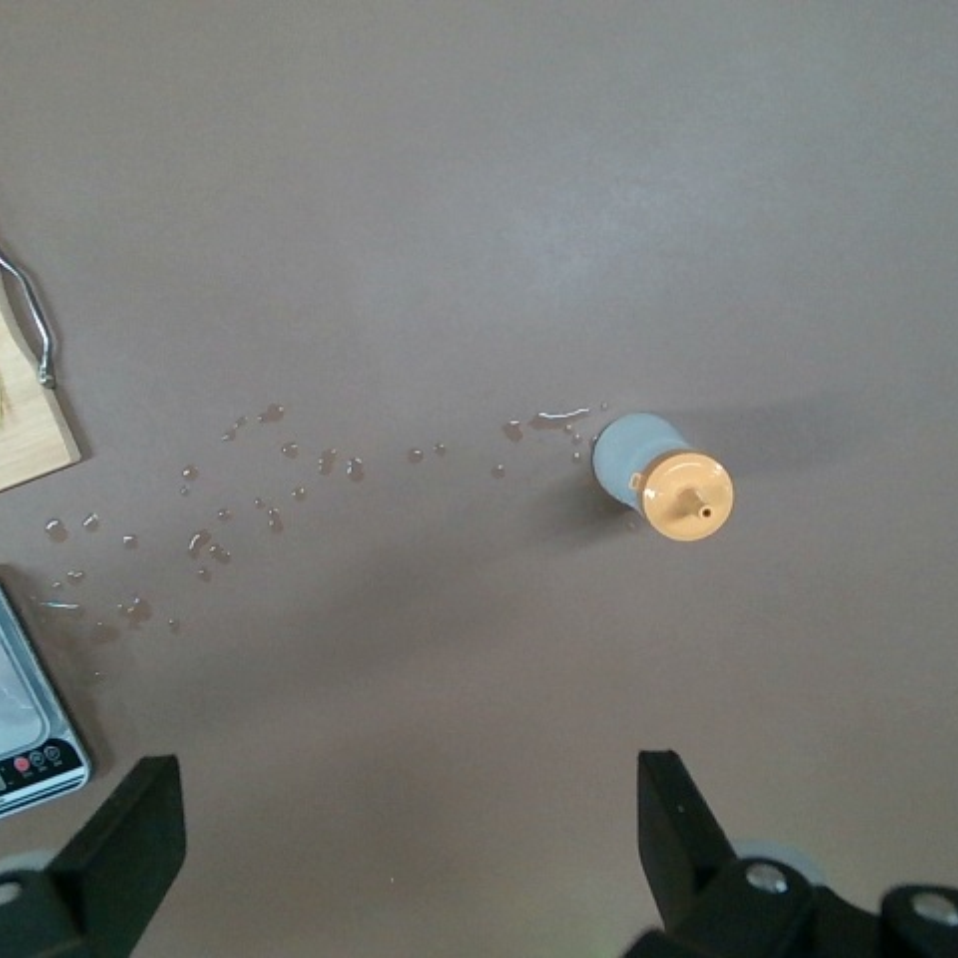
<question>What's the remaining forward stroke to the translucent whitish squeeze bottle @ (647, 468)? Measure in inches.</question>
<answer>12.2 in</answer>
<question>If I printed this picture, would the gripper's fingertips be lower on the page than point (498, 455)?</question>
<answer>yes</answer>
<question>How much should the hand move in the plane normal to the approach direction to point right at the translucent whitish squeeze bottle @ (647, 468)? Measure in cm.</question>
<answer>right: 12.5 cm, up: 3.3 cm</answer>
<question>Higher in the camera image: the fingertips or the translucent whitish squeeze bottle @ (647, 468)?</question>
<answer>the translucent whitish squeeze bottle @ (647, 468)</answer>
